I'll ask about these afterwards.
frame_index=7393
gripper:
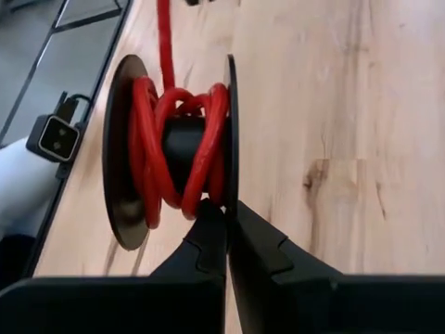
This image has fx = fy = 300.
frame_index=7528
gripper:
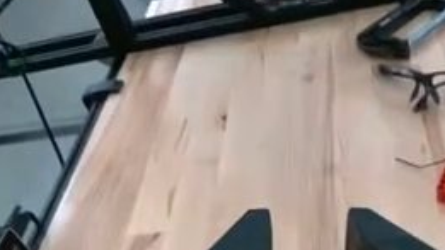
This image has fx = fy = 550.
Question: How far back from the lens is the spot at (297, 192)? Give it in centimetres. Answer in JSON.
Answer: {"value_cm": 54}

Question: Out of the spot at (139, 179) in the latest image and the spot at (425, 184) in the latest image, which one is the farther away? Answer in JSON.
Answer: {"value": "spot at (139, 179) in the latest image"}

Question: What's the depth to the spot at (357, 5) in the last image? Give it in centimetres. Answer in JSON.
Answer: {"value_cm": 79}

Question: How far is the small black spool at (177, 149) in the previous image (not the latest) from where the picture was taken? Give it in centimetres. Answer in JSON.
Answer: {"value_cm": 10}

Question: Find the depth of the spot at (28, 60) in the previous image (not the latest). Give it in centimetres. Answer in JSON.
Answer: {"value_cm": 220}

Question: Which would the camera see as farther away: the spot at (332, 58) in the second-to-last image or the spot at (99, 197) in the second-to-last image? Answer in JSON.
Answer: {"value": "spot at (99, 197) in the second-to-last image"}

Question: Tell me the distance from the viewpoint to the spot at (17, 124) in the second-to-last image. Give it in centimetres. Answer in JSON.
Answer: {"value_cm": 191}

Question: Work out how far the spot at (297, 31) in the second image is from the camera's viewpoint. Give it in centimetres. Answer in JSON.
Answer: {"value_cm": 79}

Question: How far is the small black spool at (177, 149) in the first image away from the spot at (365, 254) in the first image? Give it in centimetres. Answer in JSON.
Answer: {"value_cm": 17}

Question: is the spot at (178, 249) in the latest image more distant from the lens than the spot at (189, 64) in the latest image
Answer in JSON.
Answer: {"value": false}

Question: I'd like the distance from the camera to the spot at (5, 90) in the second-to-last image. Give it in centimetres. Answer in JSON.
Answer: {"value_cm": 216}

